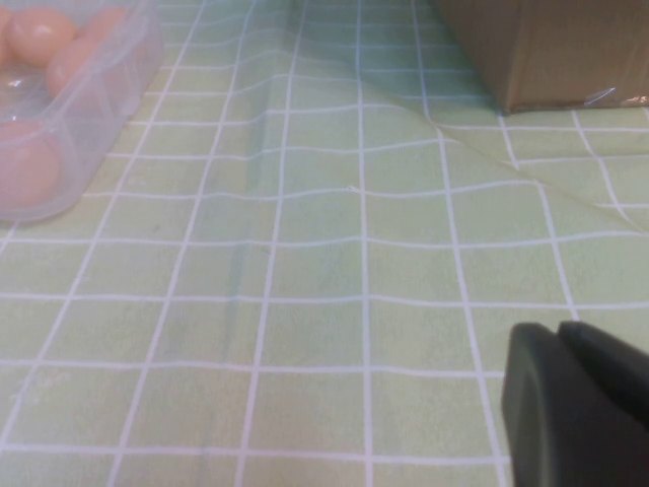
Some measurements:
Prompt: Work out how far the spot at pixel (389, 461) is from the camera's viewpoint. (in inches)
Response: 9.1 inches

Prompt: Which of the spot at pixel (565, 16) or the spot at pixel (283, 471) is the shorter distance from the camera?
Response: the spot at pixel (283, 471)

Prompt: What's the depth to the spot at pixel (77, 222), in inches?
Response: 13.4 inches

